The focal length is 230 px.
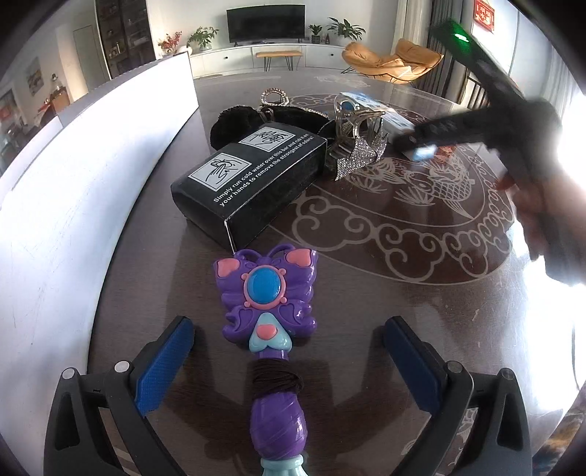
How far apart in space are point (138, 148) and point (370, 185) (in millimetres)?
209

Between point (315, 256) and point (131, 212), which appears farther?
point (131, 212)

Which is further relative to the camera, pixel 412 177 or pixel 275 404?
pixel 412 177

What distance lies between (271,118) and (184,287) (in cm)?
15.1

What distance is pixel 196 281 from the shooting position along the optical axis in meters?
0.128

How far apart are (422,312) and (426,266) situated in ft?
0.112

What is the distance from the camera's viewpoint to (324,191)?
6.59 inches

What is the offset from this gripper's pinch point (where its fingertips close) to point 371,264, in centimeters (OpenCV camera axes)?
(5.2, -2.8, 0.3)

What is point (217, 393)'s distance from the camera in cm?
9.4

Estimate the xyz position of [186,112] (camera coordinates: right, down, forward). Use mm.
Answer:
(-139, -195, 245)

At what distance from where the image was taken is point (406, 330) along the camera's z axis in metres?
0.092

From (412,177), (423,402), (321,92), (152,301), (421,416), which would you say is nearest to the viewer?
(423,402)

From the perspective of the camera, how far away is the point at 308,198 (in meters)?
0.163

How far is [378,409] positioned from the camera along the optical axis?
8.9cm

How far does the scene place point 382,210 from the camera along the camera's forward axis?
0.517 ft

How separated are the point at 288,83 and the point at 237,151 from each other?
0.315m

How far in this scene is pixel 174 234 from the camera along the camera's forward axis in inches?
5.76

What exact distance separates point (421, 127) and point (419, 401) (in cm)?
17.4

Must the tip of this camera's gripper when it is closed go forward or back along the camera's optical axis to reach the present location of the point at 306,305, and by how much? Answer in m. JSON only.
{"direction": "back", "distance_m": 0.029}

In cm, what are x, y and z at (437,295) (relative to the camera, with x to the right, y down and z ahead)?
(9.7, 2.7, 12.1)

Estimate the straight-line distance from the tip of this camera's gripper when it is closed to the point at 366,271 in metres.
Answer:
0.054

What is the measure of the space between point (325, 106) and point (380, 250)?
242 mm

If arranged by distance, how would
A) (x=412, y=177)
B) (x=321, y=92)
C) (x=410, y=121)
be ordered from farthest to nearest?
(x=321, y=92)
(x=410, y=121)
(x=412, y=177)

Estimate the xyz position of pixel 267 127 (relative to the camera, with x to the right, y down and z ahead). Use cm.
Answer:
(-1.6, -10.1, 16.0)

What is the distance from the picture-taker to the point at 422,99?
1.154ft

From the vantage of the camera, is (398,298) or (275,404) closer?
(275,404)

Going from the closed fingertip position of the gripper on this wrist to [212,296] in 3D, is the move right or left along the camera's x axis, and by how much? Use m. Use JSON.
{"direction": "left", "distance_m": 0.043}
